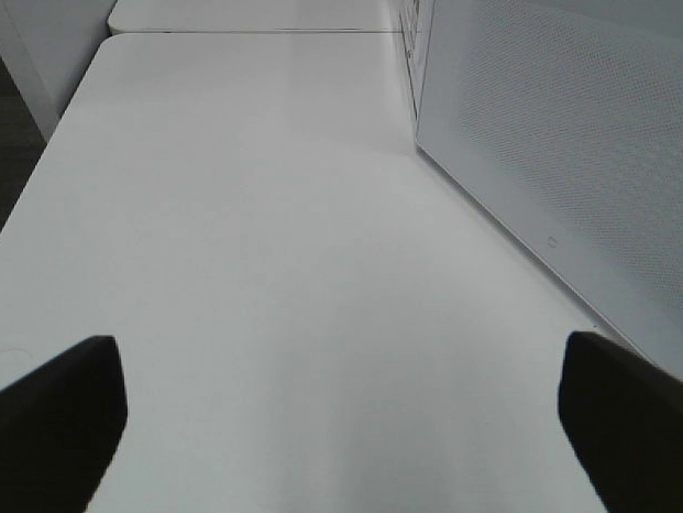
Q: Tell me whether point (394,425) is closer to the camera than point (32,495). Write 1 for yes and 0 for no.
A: 0
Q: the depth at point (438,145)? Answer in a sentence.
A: From the look of it, point (438,145) is 19.9 inches from the camera.
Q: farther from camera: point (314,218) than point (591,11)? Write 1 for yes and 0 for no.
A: 1
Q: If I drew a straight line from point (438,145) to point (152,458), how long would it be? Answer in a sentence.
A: The real-world distance between point (438,145) and point (152,458) is approximately 13.7 inches.
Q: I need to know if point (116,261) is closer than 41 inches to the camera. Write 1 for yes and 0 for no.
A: 1
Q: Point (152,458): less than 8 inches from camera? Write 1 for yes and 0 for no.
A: 0
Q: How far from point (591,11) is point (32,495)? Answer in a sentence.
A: The distance of point (32,495) from point (591,11) is about 13.3 inches.
